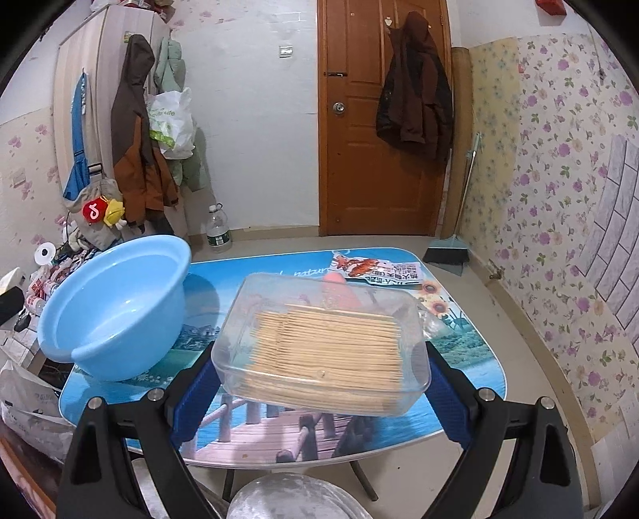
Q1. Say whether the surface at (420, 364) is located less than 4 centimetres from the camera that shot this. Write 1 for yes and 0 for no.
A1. 0

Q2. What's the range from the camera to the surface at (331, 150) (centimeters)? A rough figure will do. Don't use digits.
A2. one hundred forty-two centimetres

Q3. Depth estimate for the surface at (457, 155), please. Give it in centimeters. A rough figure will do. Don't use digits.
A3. one hundred twenty-nine centimetres

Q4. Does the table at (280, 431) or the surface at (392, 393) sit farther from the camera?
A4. the table at (280, 431)

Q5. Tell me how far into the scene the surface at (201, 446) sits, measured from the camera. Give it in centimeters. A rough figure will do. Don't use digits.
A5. sixteen centimetres

